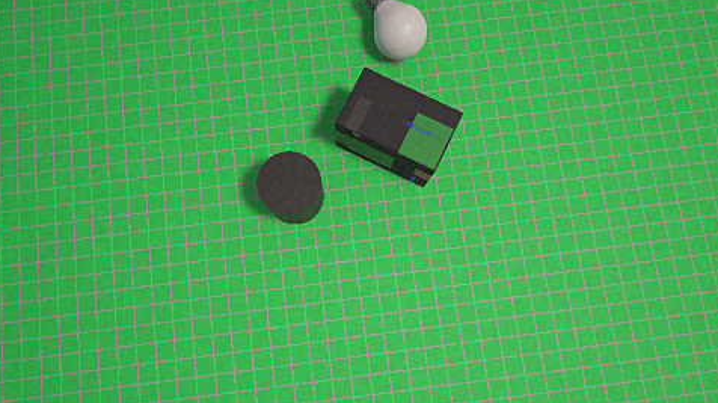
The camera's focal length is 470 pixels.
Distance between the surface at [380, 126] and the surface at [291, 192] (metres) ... 0.071
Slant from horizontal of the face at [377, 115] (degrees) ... 0
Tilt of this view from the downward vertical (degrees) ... 12
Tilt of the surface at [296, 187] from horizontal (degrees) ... 0
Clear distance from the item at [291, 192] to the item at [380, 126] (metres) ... 0.027
